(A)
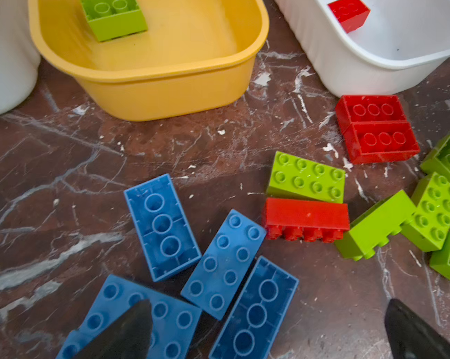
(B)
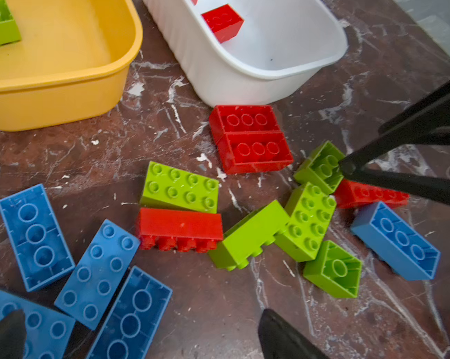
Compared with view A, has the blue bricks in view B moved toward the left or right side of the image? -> Left.
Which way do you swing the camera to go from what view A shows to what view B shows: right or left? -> Right.
